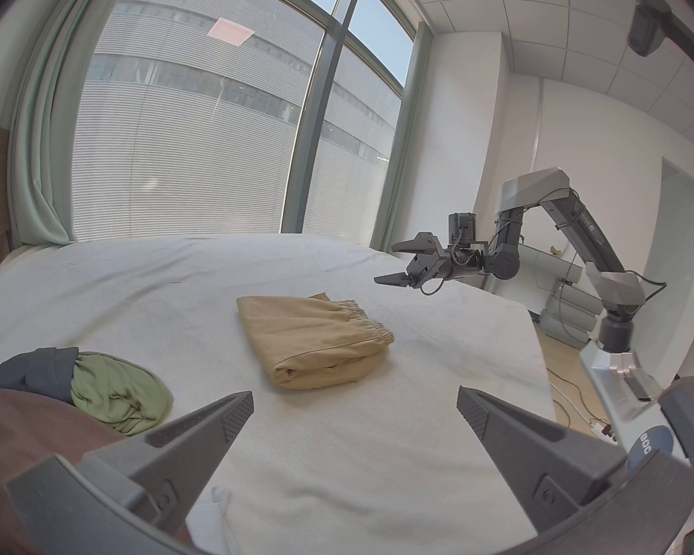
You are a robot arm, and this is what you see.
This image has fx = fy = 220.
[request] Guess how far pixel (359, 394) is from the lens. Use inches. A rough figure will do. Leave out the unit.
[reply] 12
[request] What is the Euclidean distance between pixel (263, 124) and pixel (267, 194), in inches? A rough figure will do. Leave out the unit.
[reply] 18
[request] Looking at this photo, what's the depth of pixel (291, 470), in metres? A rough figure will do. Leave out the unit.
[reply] 0.17
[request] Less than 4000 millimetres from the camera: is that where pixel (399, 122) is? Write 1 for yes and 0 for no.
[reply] 1
